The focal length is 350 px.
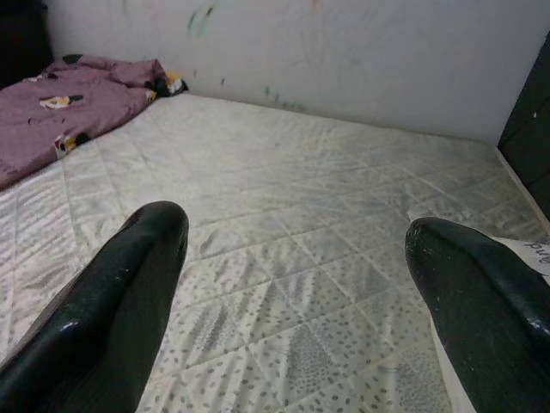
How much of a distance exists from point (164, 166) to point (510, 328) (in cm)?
89.6

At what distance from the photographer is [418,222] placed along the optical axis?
0.318 ft

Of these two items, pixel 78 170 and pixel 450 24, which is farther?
pixel 450 24

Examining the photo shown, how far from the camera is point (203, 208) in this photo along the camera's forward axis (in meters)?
0.750

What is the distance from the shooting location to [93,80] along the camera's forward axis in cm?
127.8

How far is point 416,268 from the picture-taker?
0.322 feet

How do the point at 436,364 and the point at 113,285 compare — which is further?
the point at 436,364

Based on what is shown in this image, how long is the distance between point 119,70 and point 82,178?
2.144 ft

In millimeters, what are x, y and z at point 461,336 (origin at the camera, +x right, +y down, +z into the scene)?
(41, 29, 78)

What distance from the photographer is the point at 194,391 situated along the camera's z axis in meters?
0.430

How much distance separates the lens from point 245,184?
845 millimetres

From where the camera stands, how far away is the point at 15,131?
3.058 ft

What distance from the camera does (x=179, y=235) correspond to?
0.095 m

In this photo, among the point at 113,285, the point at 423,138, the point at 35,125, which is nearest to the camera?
the point at 113,285

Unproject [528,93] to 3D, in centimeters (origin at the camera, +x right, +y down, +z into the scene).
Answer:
(72.9, -32.4, 100.7)

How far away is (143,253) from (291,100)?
1.288m

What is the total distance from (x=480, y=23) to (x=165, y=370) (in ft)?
3.878

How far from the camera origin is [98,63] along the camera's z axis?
1.360 meters

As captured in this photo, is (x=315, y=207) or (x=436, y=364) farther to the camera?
(x=315, y=207)

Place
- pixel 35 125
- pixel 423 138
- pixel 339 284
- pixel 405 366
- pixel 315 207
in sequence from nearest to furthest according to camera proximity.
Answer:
pixel 405 366 < pixel 339 284 < pixel 315 207 < pixel 35 125 < pixel 423 138

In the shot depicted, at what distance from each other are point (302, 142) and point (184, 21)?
65.2 centimetres

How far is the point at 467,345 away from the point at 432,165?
3.377 feet

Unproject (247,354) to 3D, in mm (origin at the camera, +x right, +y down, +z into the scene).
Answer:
(-39, 202, 479)
